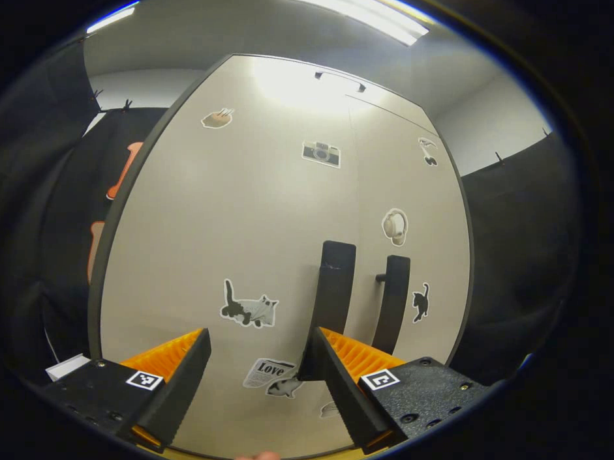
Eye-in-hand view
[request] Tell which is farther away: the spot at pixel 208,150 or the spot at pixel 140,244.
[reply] the spot at pixel 208,150
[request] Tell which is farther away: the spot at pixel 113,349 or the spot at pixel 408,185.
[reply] the spot at pixel 408,185
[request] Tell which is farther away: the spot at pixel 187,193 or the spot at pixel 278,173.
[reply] the spot at pixel 278,173
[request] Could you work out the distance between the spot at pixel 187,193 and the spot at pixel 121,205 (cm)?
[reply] 8.1cm
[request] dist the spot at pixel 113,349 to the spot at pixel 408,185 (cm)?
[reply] 45.3cm
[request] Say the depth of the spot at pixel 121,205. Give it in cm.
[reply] 15.7cm
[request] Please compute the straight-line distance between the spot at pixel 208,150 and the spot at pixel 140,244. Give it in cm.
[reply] 14.1cm
